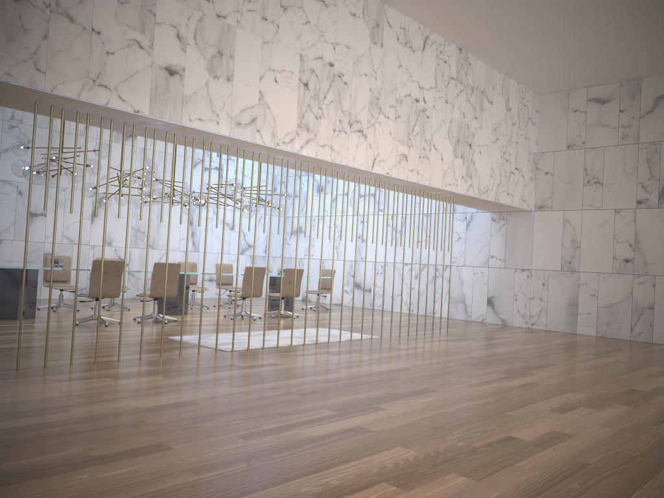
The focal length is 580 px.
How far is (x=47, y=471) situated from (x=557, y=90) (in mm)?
11817

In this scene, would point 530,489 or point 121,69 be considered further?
point 121,69

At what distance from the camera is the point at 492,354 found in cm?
796

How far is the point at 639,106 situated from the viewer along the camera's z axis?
11.0 meters

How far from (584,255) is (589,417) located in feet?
24.9

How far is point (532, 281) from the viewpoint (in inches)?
482

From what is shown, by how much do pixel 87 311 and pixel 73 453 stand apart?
26.4ft

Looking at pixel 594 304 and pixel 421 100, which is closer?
pixel 421 100

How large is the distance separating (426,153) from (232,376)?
5367 mm

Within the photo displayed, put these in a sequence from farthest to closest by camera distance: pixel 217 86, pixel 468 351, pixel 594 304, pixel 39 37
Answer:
pixel 594 304 > pixel 468 351 > pixel 217 86 > pixel 39 37

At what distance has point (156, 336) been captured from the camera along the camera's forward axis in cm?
789

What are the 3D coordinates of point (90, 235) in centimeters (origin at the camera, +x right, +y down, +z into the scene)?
(-564, -31, 1343)

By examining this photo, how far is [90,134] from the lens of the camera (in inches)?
527

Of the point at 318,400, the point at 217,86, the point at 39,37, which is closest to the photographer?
the point at 318,400

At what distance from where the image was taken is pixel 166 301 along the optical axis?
1079 cm

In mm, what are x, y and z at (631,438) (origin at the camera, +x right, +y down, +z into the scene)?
(2133, 1349, 4089)

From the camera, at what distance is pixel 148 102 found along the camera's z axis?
5.77 metres

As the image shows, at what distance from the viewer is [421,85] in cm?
919

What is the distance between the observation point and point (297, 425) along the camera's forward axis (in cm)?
394

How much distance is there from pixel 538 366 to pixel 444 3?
207 inches

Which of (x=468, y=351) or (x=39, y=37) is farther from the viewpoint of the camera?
(x=468, y=351)

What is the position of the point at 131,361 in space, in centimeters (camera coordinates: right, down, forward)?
(-207, 116, 594)

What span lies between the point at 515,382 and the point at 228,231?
11539mm
